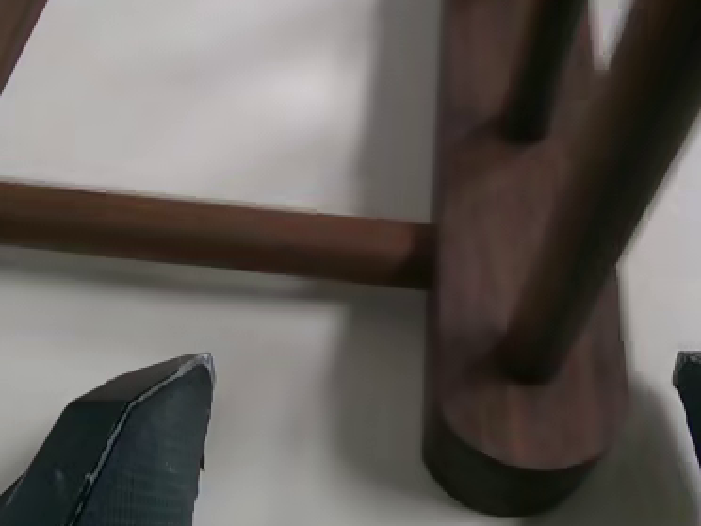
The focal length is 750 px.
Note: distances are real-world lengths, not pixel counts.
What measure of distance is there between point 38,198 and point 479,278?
0.069 m

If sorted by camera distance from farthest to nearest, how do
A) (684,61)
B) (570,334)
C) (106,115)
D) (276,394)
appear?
(106,115) → (276,394) → (570,334) → (684,61)

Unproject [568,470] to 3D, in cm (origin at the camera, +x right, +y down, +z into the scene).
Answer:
(2.6, 2.5, 8.8)

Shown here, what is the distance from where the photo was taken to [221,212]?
0.380ft

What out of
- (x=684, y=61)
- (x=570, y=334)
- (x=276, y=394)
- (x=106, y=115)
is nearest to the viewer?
(x=684, y=61)

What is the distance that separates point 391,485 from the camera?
105mm

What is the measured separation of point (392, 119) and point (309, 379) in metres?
0.058

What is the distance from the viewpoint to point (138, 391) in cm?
8.0

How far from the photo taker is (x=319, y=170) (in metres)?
0.138

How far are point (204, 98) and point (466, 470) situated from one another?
9.1 centimetres

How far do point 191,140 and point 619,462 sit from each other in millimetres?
94

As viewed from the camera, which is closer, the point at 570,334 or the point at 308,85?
the point at 570,334

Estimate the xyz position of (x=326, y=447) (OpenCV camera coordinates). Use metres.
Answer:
(-0.003, 0.027, 0.108)

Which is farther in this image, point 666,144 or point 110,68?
point 110,68

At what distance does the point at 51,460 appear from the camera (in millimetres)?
67

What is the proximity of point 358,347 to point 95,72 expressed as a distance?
83 mm

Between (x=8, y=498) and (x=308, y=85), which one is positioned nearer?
(x=8, y=498)

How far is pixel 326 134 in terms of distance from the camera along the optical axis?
0.471 ft

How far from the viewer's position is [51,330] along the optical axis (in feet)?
0.388

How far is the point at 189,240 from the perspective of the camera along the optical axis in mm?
115

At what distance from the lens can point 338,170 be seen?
138mm

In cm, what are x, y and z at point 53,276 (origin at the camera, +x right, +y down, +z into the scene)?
(-4.9, 0.2, 12.5)
